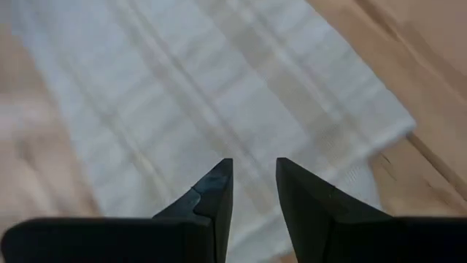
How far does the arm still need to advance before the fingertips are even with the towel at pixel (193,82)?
Approx. 12.2cm.
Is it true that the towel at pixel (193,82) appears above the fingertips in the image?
Yes.
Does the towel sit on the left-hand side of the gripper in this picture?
Yes.
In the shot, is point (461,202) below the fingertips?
Yes.
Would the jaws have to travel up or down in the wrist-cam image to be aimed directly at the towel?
Up.
